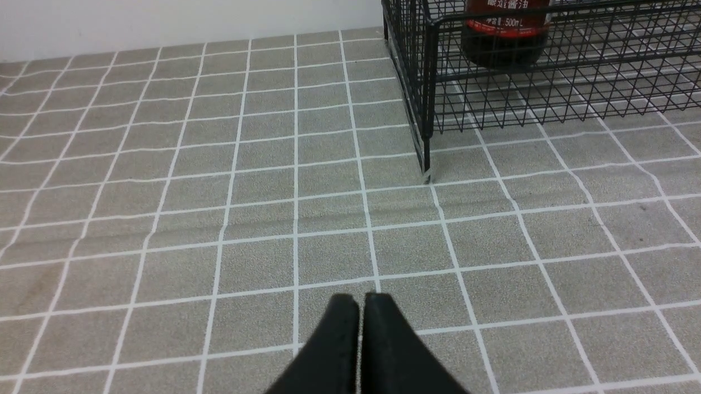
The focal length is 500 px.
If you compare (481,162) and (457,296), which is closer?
(457,296)

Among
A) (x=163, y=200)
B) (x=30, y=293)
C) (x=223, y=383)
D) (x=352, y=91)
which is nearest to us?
(x=223, y=383)

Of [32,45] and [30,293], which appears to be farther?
[32,45]

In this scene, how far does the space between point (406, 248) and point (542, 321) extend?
8.7 cm

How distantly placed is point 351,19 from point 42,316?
1.369ft

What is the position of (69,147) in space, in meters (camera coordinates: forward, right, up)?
(0.429, -0.237, 0.042)

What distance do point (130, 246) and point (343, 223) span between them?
0.14 m

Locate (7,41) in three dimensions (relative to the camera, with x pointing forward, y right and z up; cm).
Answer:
(55.2, -37.2, 16.9)

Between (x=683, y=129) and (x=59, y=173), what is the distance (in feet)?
1.58

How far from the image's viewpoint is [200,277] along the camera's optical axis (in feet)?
1.00

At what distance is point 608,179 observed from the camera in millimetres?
345

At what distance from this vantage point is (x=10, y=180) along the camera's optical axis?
1.311ft

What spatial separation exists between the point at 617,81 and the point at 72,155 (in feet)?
1.52

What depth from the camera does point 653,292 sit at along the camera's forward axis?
0.904ft

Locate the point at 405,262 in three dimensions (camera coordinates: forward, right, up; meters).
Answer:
(0.301, 0.033, -0.039)

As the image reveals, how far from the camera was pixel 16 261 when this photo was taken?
0.33 m

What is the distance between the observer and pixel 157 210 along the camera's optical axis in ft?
1.17

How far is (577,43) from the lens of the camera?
1.583 feet

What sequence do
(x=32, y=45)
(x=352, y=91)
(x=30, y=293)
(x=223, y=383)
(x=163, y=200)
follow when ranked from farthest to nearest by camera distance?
(x=32, y=45)
(x=352, y=91)
(x=163, y=200)
(x=30, y=293)
(x=223, y=383)

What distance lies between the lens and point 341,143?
0.40 meters

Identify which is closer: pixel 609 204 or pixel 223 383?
pixel 223 383

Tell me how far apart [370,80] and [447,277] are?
243mm

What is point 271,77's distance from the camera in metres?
0.49
